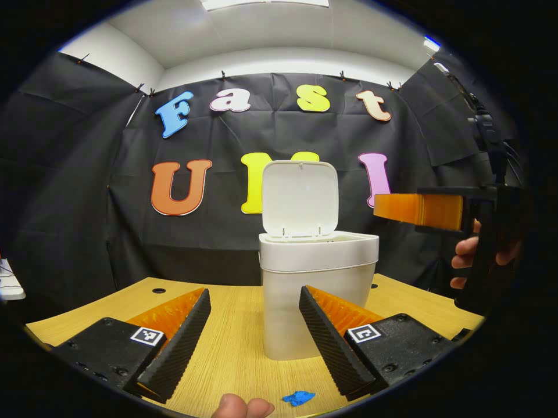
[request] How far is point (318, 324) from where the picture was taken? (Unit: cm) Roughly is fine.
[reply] 10 cm
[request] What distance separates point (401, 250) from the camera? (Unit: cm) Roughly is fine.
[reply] 75 cm
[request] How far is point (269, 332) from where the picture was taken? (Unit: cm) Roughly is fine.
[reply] 25 cm
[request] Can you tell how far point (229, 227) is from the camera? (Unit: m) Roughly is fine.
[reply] 0.75 m
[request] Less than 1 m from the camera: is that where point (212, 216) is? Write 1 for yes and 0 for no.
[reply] 1
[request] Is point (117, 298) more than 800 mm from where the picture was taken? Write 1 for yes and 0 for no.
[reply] 0
